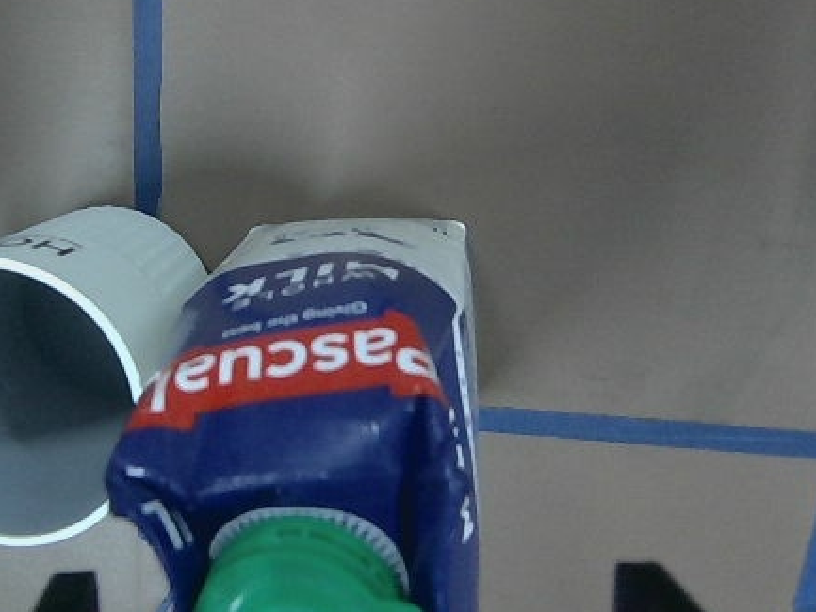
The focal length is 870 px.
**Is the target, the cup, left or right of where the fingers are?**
left

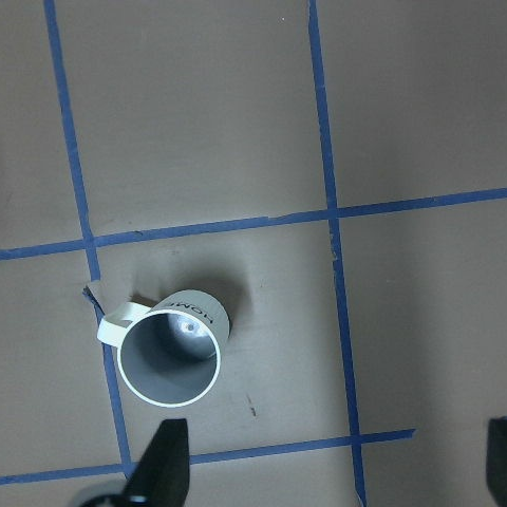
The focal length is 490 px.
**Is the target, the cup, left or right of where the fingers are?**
left

